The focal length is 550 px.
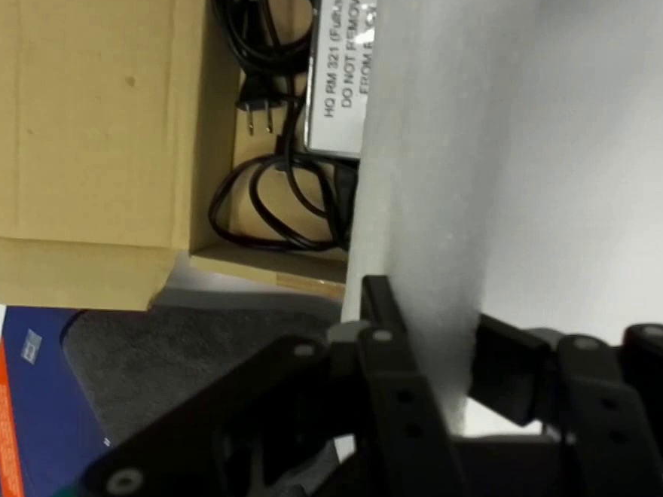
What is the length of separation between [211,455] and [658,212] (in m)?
0.28

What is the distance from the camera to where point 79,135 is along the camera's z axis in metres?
0.32

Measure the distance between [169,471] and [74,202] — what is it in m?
0.29

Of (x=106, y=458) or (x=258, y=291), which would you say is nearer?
(x=106, y=458)

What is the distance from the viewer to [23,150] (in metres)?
0.32

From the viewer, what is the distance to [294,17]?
1.075 feet

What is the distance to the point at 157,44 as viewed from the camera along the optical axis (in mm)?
315

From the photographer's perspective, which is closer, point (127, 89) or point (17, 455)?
point (127, 89)

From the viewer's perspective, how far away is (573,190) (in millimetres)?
303

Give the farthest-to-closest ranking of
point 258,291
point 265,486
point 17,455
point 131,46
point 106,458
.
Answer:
point 17,455
point 258,291
point 131,46
point 265,486
point 106,458

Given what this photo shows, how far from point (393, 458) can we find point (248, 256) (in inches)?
10.81

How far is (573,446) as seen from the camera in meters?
0.09

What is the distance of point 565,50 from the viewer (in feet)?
0.96

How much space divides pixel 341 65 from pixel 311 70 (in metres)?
0.02

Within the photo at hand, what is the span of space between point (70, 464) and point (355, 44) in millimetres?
364

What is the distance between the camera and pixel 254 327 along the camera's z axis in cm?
32.5

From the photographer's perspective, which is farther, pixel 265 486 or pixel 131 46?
pixel 131 46

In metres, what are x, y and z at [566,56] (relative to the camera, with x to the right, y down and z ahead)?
(0.121, -0.099, 0.294)

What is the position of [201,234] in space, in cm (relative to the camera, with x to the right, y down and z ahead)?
(-8.4, -0.9, 34.9)

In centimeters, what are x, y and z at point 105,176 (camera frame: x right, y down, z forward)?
(-13.8, -4.4, 32.9)

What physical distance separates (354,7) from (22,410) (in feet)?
1.25

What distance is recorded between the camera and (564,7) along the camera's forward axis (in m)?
0.29

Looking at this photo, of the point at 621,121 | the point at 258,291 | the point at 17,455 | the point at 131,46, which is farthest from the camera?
the point at 17,455
